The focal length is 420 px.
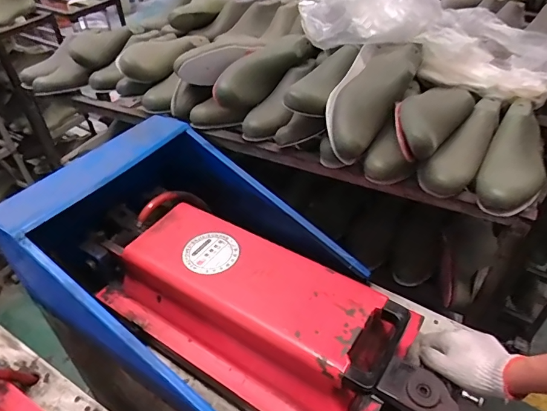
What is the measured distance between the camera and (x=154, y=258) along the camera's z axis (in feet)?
2.340

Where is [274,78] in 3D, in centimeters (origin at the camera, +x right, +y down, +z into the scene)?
(0.1, -26.9, 90.7)

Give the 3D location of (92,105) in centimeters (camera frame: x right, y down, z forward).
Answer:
(-44.7, -24.6, 102.8)

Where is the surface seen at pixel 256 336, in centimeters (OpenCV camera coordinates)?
(-2.6, 19.1, 61.1)

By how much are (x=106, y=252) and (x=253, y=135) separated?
35.9 centimetres

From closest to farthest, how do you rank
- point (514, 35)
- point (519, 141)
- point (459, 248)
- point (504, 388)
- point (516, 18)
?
point (504, 388) < point (519, 141) < point (514, 35) < point (459, 248) < point (516, 18)

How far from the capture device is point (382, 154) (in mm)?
734

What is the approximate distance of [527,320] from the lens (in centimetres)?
162.6

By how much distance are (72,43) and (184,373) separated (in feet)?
2.591

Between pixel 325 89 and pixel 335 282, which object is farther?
pixel 325 89

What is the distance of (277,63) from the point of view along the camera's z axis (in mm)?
882

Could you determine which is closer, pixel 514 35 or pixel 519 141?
pixel 519 141

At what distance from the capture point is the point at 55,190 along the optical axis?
2.343ft

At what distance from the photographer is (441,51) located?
0.805 metres

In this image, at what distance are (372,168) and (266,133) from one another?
8.97 inches

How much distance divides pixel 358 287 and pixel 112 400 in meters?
0.612

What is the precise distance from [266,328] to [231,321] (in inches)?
2.18

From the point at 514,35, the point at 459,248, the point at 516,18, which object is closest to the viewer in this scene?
the point at 514,35

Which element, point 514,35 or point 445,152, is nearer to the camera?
point 445,152

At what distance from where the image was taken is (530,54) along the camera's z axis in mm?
878

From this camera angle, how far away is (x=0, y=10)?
164.1 cm

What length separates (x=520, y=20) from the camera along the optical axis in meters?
1.406

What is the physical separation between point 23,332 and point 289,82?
1855 mm
